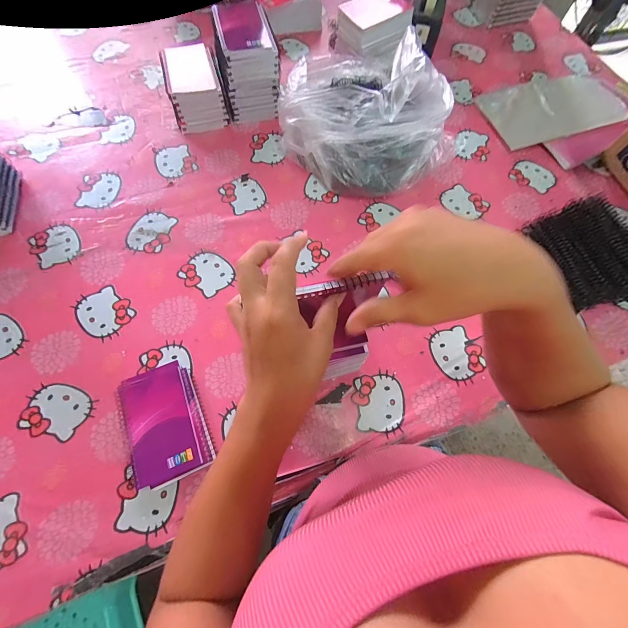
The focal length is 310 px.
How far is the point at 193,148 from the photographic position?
1.963 ft

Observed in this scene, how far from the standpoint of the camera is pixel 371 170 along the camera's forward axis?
525 mm

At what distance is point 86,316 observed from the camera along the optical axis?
1.540ft

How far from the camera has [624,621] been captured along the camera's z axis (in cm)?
11.8

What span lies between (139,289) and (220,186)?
0.770 ft

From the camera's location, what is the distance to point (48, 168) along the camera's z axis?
0.569m

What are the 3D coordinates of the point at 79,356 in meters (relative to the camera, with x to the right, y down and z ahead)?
(-0.340, 0.062, 0.448)

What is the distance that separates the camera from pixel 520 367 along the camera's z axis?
9.71 inches

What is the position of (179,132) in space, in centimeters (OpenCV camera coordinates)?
(-26.5, -35.7, 60.8)

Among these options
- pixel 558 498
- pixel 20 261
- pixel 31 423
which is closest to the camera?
pixel 558 498

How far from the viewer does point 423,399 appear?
437mm

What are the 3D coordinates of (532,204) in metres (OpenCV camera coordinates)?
(0.402, -0.201, 0.569)

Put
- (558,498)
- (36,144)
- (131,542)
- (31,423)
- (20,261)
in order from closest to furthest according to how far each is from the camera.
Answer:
(558,498) → (131,542) → (31,423) → (20,261) → (36,144)

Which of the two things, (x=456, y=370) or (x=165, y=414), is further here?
(x=456, y=370)

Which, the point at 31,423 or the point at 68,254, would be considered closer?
the point at 31,423

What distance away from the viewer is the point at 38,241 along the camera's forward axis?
0.511 metres

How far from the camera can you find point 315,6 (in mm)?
706

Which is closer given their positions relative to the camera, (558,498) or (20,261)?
(558,498)

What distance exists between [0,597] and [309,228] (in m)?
0.613

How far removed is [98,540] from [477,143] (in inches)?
34.98

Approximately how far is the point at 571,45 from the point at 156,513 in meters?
1.277

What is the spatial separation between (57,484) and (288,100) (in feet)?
2.100

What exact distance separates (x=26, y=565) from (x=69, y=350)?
25.6cm
